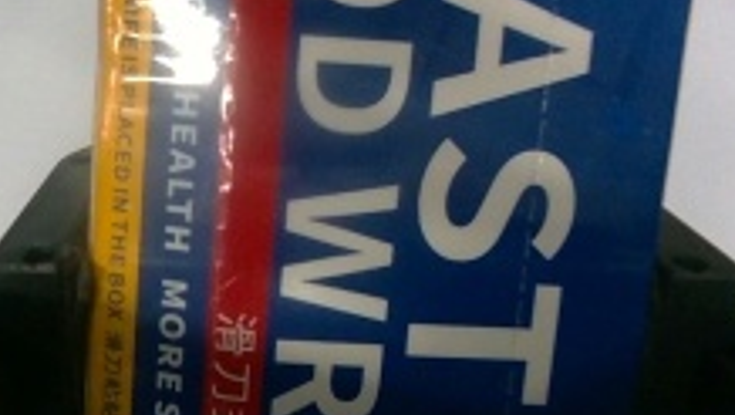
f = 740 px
Do you have the box in sight? Return a boolean. true
